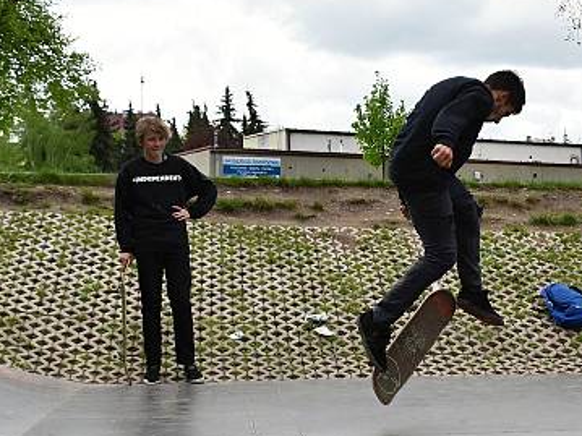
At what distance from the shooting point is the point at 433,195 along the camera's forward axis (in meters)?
5.29

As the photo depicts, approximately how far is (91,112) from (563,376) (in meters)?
73.0

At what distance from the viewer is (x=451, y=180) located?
17.9 ft

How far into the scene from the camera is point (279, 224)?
12156 millimetres

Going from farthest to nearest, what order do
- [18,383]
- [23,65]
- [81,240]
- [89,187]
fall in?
[23,65] > [89,187] > [81,240] > [18,383]

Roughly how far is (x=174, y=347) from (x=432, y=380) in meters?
2.39

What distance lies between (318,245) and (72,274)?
2.64 m

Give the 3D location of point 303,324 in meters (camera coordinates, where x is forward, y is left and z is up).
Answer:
(9.25, -0.12, -0.94)

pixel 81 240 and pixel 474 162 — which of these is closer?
pixel 81 240

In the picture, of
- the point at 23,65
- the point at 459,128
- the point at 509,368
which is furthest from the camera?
the point at 23,65

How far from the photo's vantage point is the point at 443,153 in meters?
4.89

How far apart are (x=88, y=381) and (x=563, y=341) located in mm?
4000

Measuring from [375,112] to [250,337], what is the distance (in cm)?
4817

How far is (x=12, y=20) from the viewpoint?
97.8 feet

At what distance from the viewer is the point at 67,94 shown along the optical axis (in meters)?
31.3

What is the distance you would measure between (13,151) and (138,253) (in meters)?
77.1

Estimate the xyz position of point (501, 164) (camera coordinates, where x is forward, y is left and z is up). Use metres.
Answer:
(58.90, -12.02, 3.06)

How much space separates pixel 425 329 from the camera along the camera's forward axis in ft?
17.3

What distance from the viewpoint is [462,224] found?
5.61m

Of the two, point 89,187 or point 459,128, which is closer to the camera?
point 459,128

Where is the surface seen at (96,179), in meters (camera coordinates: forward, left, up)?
(13.54, 2.44, 0.49)

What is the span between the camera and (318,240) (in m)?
11.5
